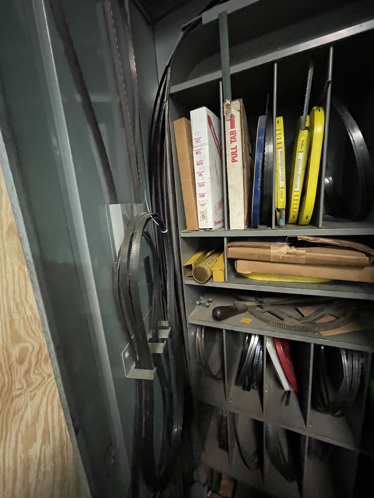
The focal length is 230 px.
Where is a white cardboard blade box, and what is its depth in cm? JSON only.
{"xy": [236, 163], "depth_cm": 62.1}
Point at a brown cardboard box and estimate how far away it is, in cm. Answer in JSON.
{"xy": [187, 171], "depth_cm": 66.8}
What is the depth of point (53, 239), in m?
0.417
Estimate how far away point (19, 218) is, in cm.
37.2
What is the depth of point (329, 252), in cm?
60.2
